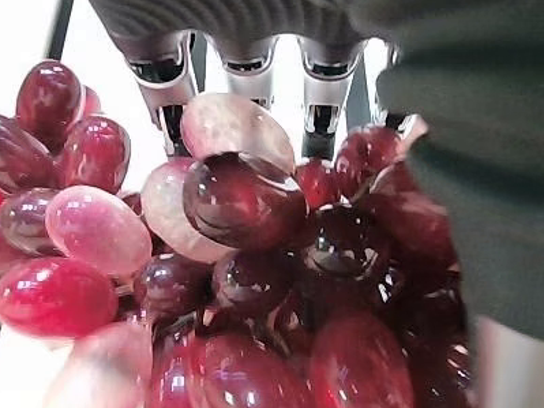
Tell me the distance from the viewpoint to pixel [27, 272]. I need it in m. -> 0.112
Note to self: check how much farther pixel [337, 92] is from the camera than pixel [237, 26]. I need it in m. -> 0.058
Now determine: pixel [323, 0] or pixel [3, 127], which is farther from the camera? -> pixel [3, 127]
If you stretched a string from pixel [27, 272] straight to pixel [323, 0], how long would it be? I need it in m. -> 0.097
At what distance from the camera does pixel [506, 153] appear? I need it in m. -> 0.052
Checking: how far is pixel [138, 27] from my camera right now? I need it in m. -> 0.097
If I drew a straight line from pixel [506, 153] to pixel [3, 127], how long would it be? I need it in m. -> 0.146
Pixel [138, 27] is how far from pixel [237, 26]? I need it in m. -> 0.023
